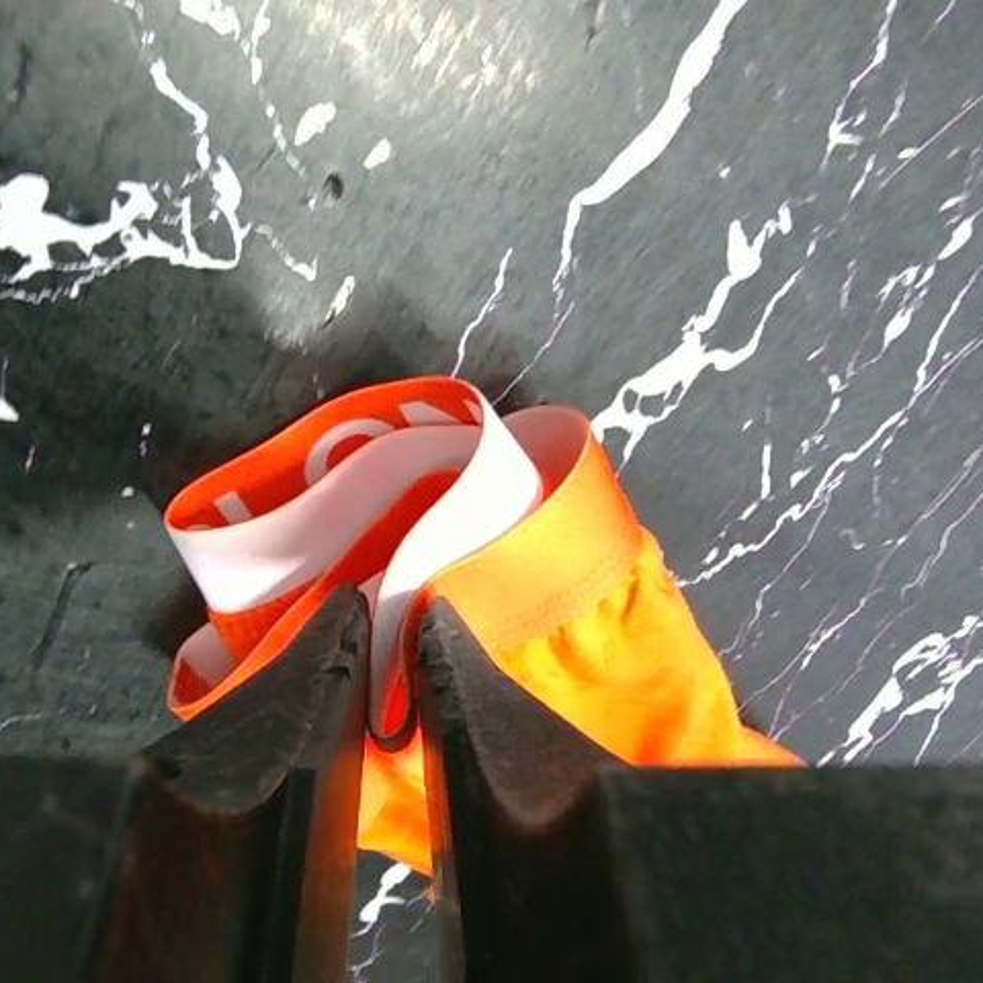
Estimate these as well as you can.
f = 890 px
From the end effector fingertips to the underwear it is 18 millimeters.
